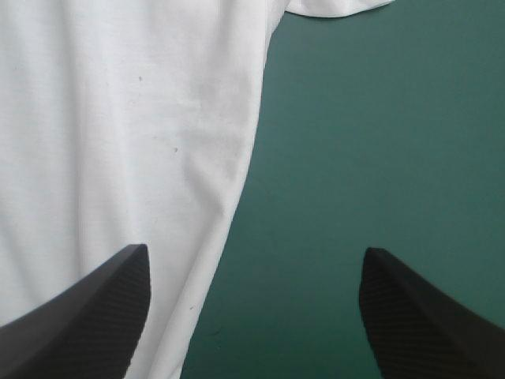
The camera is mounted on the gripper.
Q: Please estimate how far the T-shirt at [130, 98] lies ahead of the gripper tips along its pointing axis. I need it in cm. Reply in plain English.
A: Close to 16.7 centimetres.
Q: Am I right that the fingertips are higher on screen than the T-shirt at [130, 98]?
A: No.
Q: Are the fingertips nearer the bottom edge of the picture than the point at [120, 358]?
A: No.
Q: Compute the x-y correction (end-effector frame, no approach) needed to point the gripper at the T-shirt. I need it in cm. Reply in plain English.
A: Just 8.5 centimetres left and 2.5 centimetres up.
